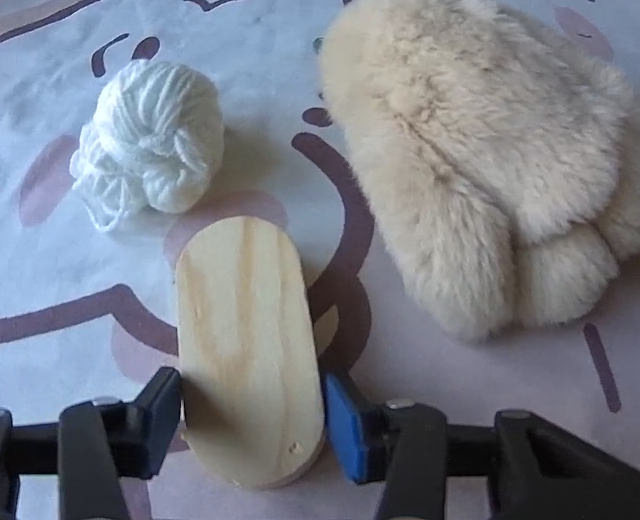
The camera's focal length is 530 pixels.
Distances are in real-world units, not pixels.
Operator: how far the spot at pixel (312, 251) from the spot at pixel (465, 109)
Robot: About 83mm, straight-line.
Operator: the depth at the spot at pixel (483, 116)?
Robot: The spot at pixel (483, 116) sits about 157mm away.
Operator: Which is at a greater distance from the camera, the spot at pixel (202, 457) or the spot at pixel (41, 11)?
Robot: The spot at pixel (41, 11) is the farther one.
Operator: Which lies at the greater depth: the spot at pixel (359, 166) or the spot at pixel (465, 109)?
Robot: The spot at pixel (359, 166) is the farther one.
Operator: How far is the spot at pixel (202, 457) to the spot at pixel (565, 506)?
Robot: Best guess: 99mm.
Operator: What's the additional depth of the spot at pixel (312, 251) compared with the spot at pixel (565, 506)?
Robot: Approximately 150mm.
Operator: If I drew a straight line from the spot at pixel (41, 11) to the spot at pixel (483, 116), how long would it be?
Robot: approx 306mm
